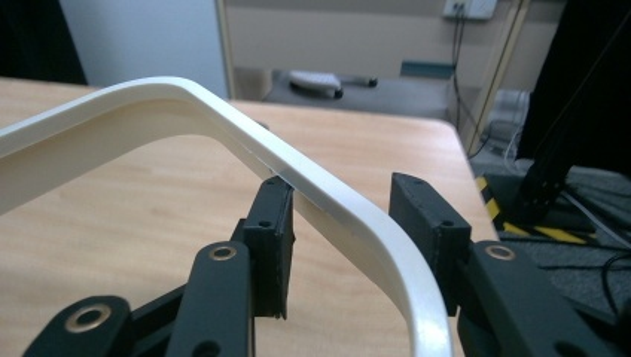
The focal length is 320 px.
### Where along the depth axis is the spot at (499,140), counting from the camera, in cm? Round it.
about 162 cm

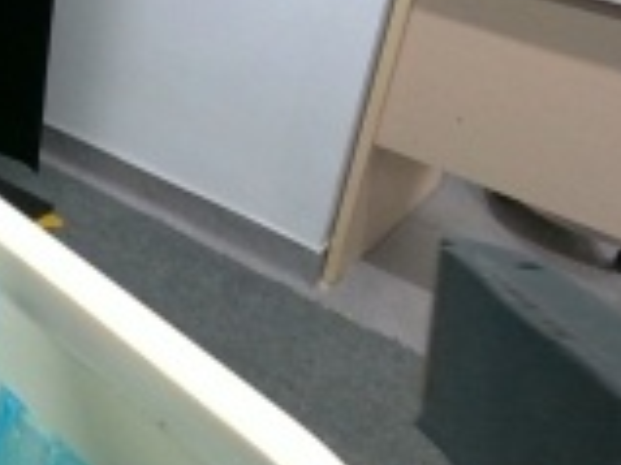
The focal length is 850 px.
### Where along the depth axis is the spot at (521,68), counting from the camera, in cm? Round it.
about 143 cm

